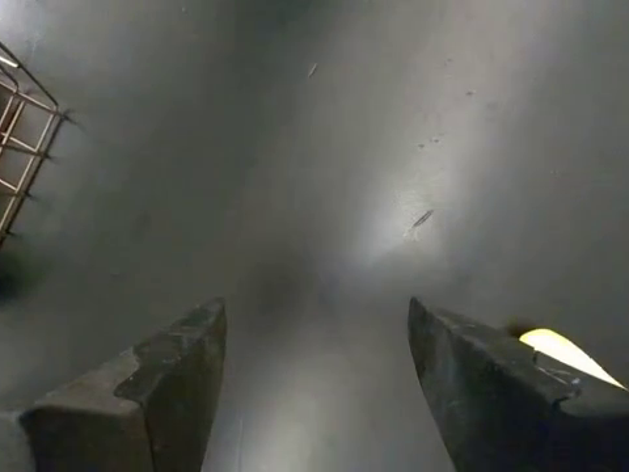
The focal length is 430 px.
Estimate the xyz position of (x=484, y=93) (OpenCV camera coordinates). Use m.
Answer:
(0.087, -0.074, 0.227)

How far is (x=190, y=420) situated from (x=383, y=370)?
0.17 metres

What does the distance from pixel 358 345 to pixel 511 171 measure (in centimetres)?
12.0

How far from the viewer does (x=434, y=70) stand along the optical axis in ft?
0.75

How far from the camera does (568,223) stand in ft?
0.74

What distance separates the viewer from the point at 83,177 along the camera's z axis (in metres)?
0.23

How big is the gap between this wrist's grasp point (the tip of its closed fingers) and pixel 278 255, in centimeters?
12.2

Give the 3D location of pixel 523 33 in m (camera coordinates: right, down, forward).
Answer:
(0.107, -0.104, 0.227)

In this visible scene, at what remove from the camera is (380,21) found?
230 mm

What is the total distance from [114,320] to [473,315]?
7.72 inches

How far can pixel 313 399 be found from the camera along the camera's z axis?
228 mm

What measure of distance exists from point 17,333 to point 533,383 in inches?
10.62

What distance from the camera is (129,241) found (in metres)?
0.23

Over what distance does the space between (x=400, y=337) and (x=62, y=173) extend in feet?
0.69

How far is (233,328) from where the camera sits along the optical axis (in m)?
0.23

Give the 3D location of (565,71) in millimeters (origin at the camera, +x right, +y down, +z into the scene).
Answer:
(127, -84, 226)

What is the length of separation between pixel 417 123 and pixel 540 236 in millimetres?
85

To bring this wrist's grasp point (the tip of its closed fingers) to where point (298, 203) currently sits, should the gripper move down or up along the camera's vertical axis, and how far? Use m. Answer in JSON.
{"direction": "up", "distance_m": 0.037}

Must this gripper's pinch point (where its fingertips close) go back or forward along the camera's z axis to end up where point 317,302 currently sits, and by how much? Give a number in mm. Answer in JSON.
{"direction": "forward", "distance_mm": 119}

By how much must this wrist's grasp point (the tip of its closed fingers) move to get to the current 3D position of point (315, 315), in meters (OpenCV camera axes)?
(-0.001, 0.023, 0.119)

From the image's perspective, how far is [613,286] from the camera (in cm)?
22.4

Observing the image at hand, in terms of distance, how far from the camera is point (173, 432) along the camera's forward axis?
0.07 m
